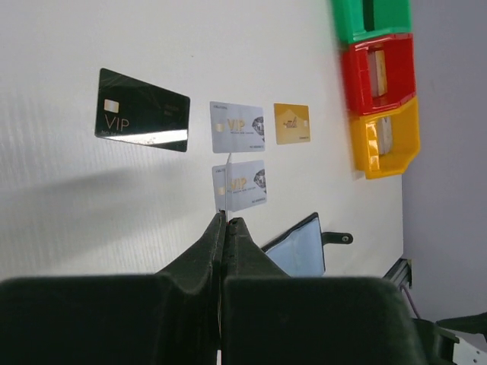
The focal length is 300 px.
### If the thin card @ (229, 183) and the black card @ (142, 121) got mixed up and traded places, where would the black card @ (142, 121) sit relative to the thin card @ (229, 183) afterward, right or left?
right

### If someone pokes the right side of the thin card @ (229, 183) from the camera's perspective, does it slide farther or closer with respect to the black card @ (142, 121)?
closer

